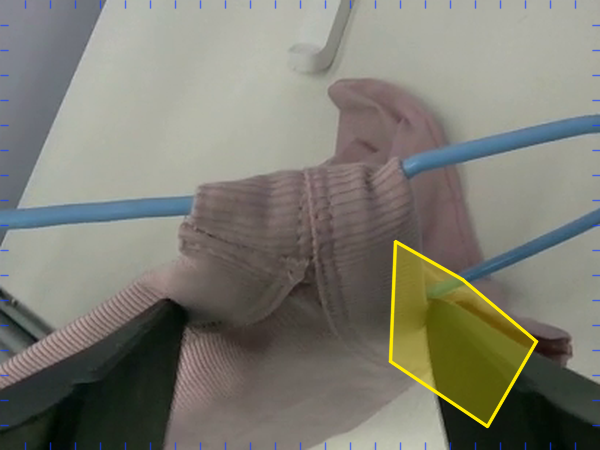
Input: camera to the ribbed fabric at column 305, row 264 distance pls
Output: around 13.7 centimeters
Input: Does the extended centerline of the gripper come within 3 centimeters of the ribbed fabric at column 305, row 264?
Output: yep
